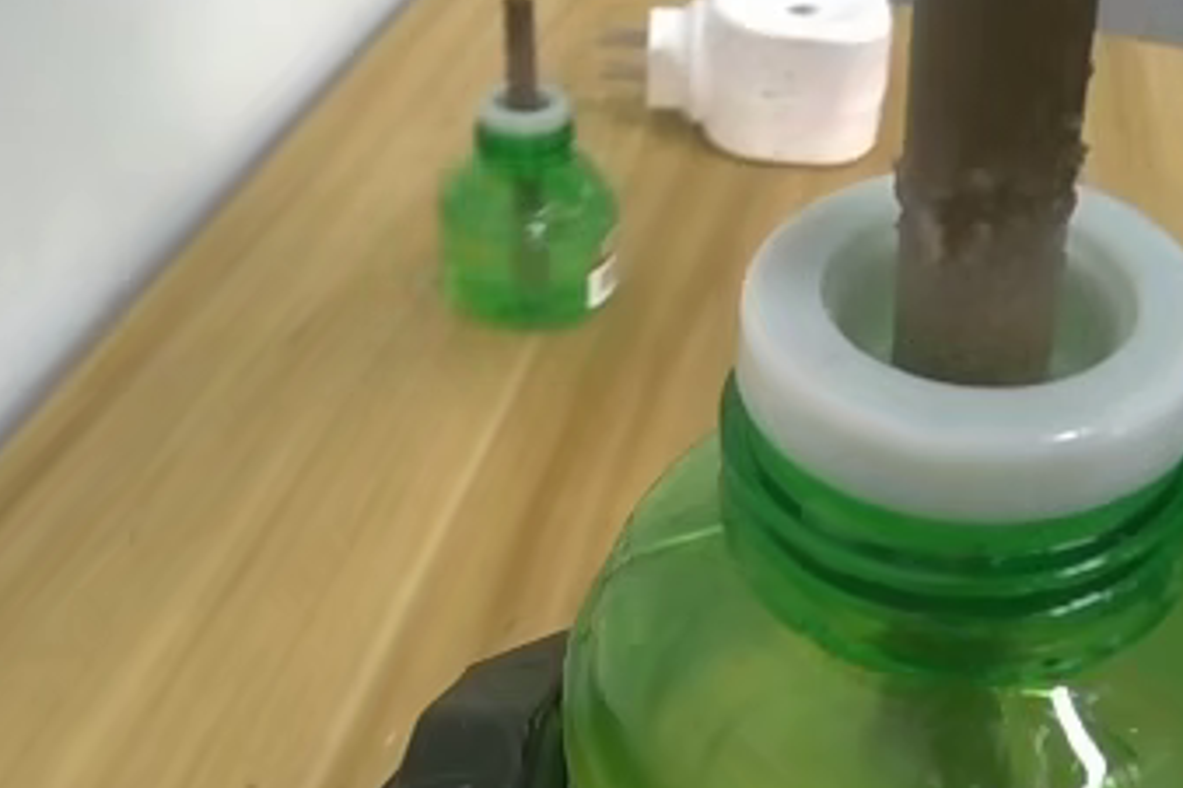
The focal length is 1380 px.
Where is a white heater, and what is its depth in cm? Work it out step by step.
Position in the image: (782, 61)
Edges: (645, 61), (887, 61)
Size in the image = 887 - 645 = 242 px
Physical size ≈ 7.3 cm
Distance = focal length × physical size / size in the image = 1380 × 7.3 / 242 = 41.6 cm
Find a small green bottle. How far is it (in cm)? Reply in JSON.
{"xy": [939, 768], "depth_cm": 6.6}
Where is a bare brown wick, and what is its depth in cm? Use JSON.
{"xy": [1006, 36], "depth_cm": 5.7}
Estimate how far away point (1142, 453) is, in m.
0.061
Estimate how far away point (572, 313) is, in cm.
33.5
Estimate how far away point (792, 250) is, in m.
0.067
